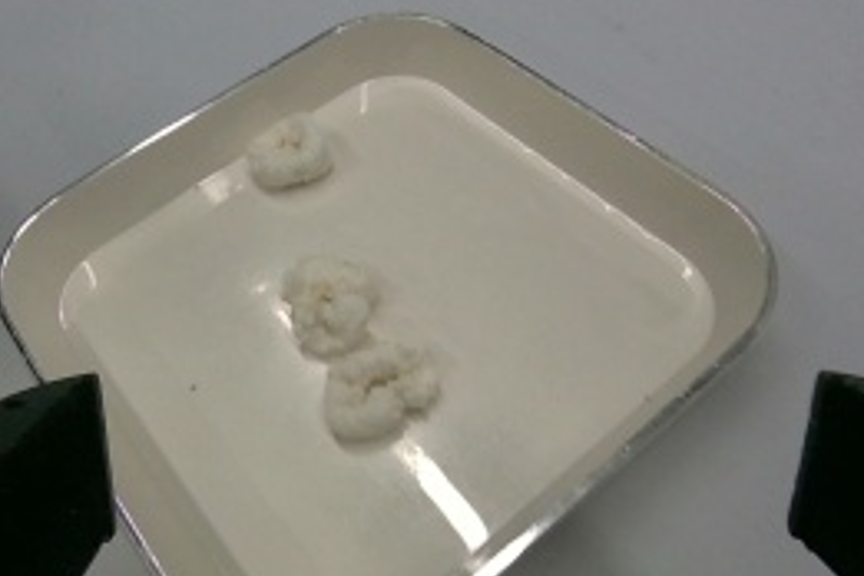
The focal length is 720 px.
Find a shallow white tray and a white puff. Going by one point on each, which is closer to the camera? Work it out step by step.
Shallow white tray: pixel (571, 266), depth ~ 18.3 cm
White puff: pixel (289, 153), depth ~ 20.4 cm
Comparison: 18.3 < 20.4
Closer: shallow white tray
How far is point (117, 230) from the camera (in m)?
0.207
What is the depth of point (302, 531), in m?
0.155
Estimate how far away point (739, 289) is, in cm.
16.3
